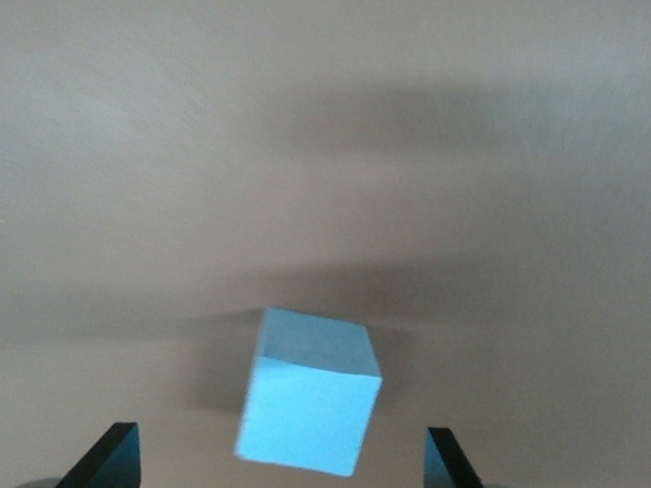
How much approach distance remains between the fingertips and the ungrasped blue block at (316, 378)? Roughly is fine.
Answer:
0.07 m
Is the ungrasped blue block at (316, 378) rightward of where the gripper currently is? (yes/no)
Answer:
Yes
